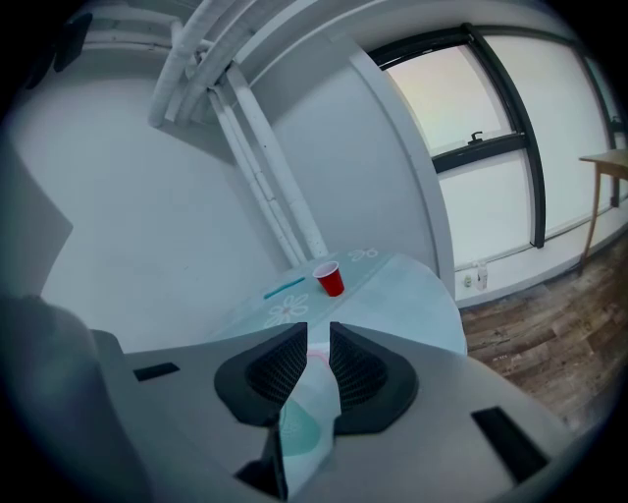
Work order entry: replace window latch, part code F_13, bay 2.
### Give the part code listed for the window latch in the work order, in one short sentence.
The part code for the window latch is F_13.

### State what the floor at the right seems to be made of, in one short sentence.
The floor seems to be made of wood or wood-look planks.

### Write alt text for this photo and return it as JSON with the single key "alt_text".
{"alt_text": "Fisheye view past black gripper fingers toward a red cup on a table with a pale, flower-patterned cover, with white pipes and black-framed windows behind."}

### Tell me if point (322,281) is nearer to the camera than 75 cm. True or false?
True

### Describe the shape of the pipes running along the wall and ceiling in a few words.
Long and cylindrical

